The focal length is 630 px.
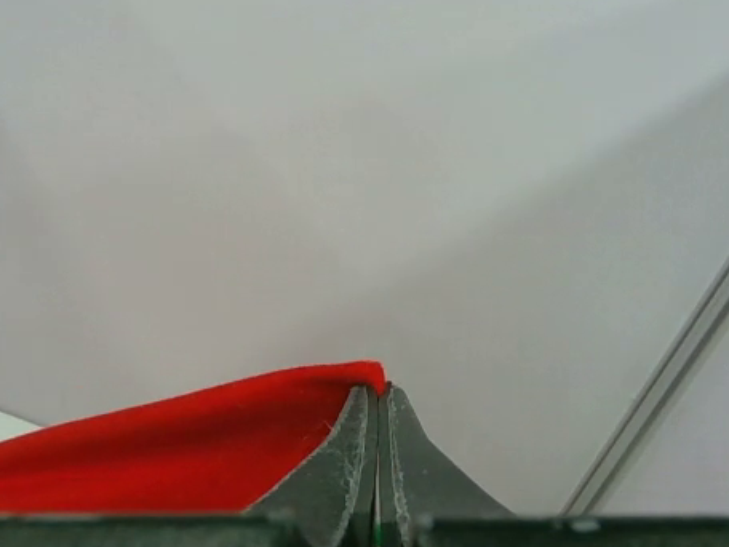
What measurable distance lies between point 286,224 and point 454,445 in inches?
13.94

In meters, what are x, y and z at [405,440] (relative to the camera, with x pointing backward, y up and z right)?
(-0.105, -0.028, 0.007)

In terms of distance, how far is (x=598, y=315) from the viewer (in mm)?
696

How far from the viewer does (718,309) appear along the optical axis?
0.65 metres

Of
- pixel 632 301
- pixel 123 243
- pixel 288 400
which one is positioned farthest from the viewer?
pixel 123 243

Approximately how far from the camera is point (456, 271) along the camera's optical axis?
70.5cm

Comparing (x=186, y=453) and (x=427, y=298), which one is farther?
(x=427, y=298)

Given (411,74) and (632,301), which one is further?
(632,301)

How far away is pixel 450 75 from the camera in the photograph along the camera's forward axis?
0.63 metres

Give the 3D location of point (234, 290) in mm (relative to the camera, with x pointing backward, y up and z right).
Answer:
(-761, -21, -157)

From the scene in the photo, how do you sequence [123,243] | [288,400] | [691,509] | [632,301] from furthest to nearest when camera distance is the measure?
[123,243] > [632,301] > [691,509] > [288,400]

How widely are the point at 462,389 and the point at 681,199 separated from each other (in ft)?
1.07

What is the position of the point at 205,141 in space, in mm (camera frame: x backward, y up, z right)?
(-695, 142, -172)

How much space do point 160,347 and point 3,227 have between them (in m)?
0.24

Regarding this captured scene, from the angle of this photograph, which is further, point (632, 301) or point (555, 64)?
point (632, 301)

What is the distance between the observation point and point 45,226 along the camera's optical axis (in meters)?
0.77

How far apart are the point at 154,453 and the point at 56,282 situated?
2.388 feet

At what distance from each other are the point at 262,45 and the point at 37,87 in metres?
0.26

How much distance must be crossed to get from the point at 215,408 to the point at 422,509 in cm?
8.6

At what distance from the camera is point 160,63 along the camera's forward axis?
2.198ft

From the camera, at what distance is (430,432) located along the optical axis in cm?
79.5

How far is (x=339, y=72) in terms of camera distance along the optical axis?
64.4cm

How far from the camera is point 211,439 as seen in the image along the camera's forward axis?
15.1 cm
